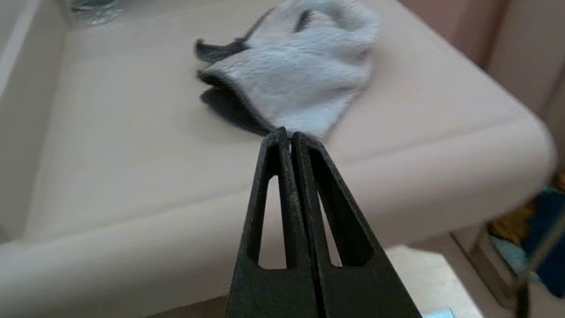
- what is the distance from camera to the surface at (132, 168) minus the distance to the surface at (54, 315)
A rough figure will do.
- 2 in
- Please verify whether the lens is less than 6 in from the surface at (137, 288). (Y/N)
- N
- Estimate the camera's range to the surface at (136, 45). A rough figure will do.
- 17 in
